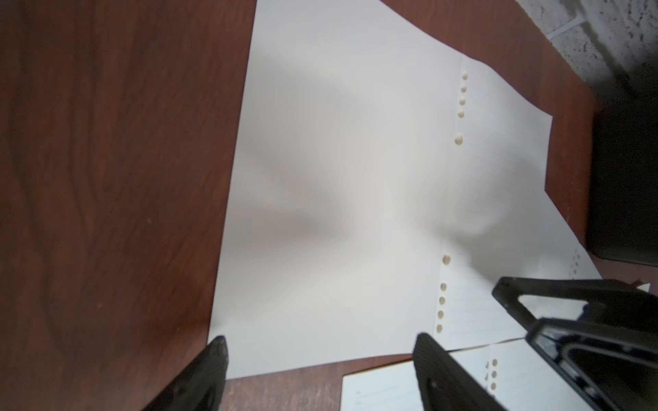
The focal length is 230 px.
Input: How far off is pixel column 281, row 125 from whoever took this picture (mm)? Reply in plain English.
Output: Pixel column 281, row 125 sits 124 millimeters from the camera.
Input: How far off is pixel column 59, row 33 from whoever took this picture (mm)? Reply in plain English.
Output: Pixel column 59, row 33 sits 87 millimeters from the camera.
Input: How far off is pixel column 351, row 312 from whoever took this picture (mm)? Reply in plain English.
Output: Pixel column 351, row 312 sits 143 millimeters from the camera.
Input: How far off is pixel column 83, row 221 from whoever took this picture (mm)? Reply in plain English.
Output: Pixel column 83, row 221 sits 90 millimeters from the camera.
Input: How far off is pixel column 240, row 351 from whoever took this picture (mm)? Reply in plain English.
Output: Pixel column 240, row 351 sits 115 millimeters from the camera.
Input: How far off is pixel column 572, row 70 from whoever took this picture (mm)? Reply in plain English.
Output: Pixel column 572, row 70 sits 281 millimeters from the camera.
